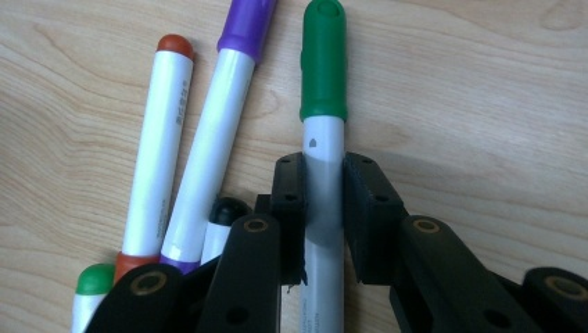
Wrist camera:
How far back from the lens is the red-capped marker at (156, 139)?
11.8 centimetres
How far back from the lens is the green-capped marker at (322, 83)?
9.0 centimetres
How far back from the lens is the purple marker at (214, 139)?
11.3 centimetres
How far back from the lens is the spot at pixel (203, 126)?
11.4 centimetres
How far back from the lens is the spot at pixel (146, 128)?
11.9 centimetres
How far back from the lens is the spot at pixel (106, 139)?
13.8 centimetres
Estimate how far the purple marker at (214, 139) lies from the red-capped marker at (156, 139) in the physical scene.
2.5 centimetres
